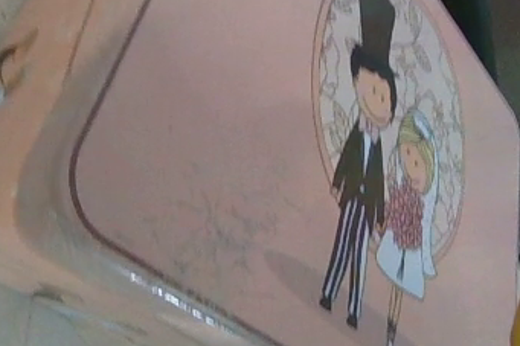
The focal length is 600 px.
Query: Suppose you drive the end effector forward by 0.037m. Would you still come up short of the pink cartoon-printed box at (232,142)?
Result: yes
